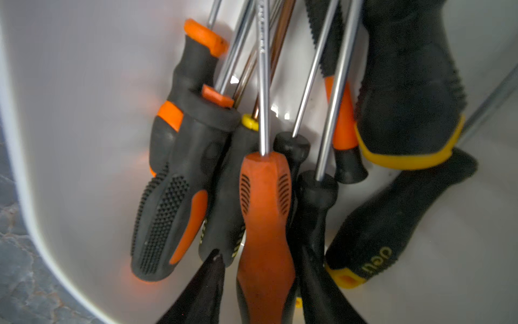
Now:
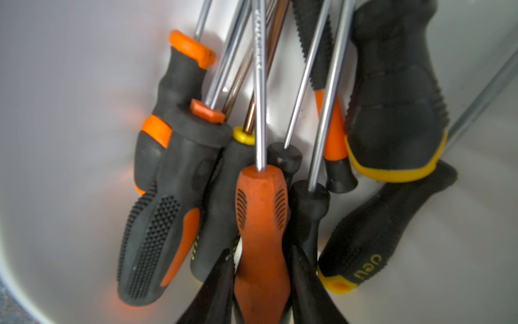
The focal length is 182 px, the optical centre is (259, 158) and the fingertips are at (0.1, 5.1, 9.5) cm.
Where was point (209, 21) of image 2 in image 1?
[221, 12]
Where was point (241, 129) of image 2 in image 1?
[250, 116]
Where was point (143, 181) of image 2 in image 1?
[157, 164]
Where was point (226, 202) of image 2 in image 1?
[233, 186]
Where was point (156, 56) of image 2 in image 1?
[171, 46]
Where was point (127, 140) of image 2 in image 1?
[143, 126]
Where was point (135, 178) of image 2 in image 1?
[149, 162]
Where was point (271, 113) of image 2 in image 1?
[279, 106]
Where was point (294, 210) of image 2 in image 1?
[301, 200]
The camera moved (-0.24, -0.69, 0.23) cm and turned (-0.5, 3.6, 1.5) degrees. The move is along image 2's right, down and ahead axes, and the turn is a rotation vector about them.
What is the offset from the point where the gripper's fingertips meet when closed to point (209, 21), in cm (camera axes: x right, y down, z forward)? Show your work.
Same point in image 1: (221, 12)
Lens distortion: small, but non-square pixels can throw off triangulation
Estimated depth ≈ 8.0 cm
Right of the camera ≈ -2.2 cm
Down from the camera ≈ -5.6 cm
Offset = (right, down, depth) - fingertips = (-2.2, -5.6, 8.0) - (0.1, 5.1, 9.5) = (-2.3, -10.7, -1.5) cm
Between the fingers? no
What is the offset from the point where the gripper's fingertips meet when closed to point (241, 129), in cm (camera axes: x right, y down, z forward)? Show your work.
Same point in image 1: (250, 116)
Lens distortion: small
Without the rotation = (250, 116) rotated by (0.5, -3.6, -1.5) degrees = (237, 114)
Shift in y = 114 - 129 = -15 px
Pixels from centre = 114 - 158 = -44 px
Depth = (focal length · move down - pixels from centre · move ahead) / shift = (182 · (-0.69) - (-44) · 0.23) / (-15) = (-125.58 - (-10.12)) / (-15) = -115.46 / (-15) = 7.7 cm
Right of the camera = (x - centre x) · depth / focal length = (241 - 259) · 7.7 / 182 = -0.8 cm
Down from the camera = (y - centre y) · depth / focal length = (129 - 158) · 7.7 / 182 = -1.2 cm
Offset = (right, down, depth) - fingertips = (-0.8, -1.2, 7.7) - (0.1, 5.1, 9.5) = (-0.9, -6.3, -1.8) cm
Between the fingers? no
